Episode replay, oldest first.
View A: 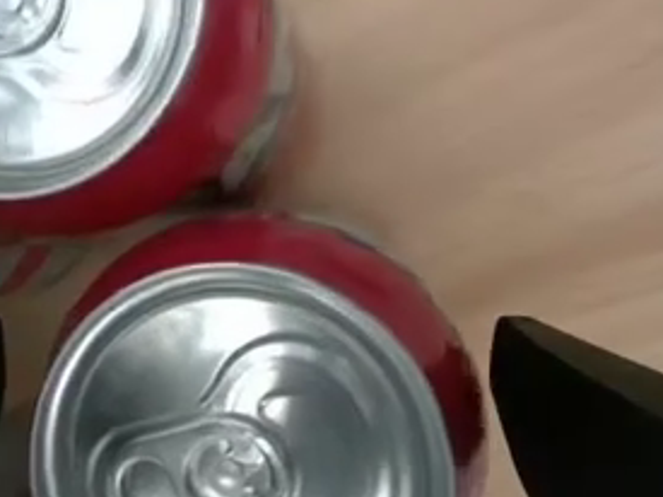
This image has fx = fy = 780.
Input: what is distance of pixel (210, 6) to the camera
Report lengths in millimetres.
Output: 96 mm.
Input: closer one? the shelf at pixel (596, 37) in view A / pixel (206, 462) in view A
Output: Pixel (206, 462) in view A.
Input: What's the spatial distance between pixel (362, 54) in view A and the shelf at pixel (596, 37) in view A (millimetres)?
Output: 56 mm.
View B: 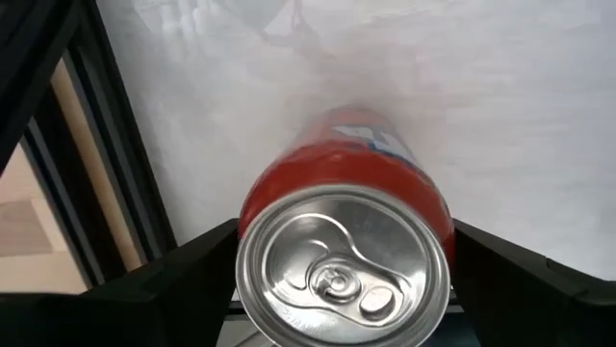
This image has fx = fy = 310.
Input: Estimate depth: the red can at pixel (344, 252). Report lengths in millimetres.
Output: 77 mm.
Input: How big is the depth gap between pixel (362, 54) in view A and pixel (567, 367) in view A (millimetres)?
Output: 114 mm.
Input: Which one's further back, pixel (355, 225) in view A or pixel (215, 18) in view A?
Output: Pixel (355, 225) in view A.
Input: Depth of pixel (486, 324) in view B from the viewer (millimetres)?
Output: 81 mm.
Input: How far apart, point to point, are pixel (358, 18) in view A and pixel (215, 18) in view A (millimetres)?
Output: 116 mm.
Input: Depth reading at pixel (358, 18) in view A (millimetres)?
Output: 208 mm.
